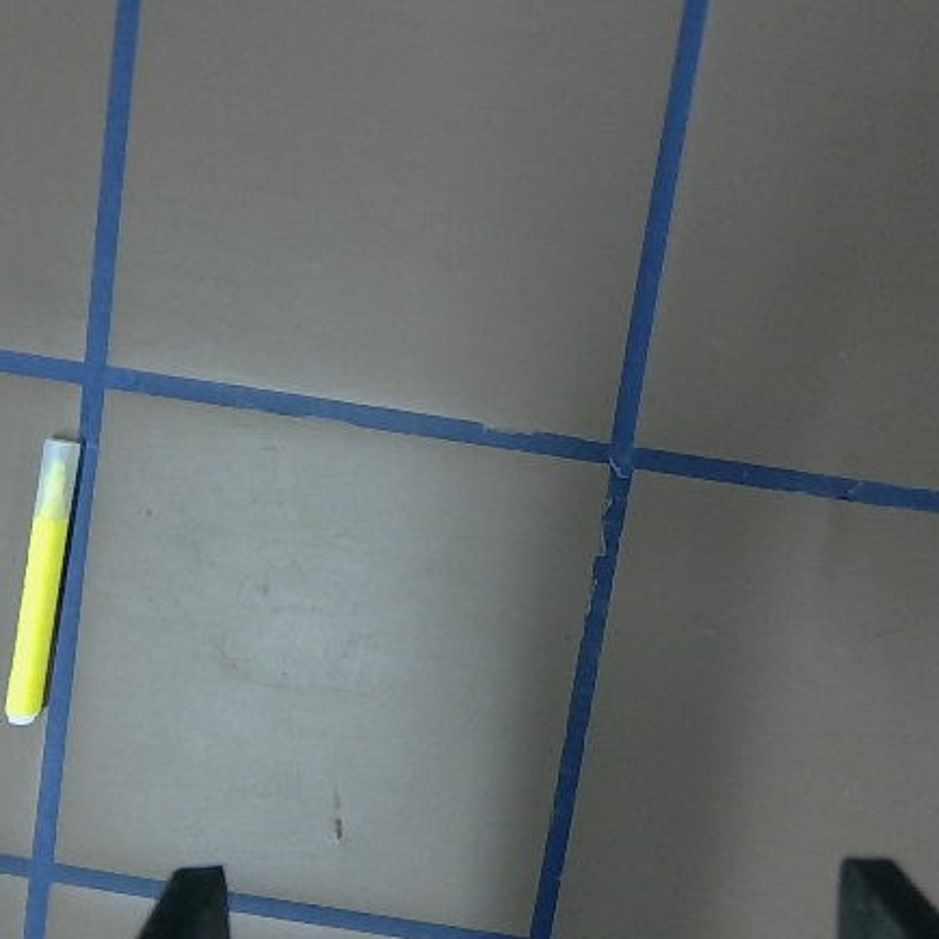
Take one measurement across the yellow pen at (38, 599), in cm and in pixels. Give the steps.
Physical size ~ 13.3 cm
Endpoints: (21, 722), (62, 440)
Apparent size = sqrt((62 - 21)**2 + (722 - 440)**2) = 285 px
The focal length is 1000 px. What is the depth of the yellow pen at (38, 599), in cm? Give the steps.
Depth = focal length * physical size / apparent size = 1000 * 13.3 / 285 = 46.7 cm
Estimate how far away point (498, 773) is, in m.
0.47
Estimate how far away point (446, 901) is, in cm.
48.0
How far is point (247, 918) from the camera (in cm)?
48.5
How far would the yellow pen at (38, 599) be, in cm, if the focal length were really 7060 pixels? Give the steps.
Depth = focal length * physical size / apparent size = 7060 * 13.3 / 285 = 329.5 cm
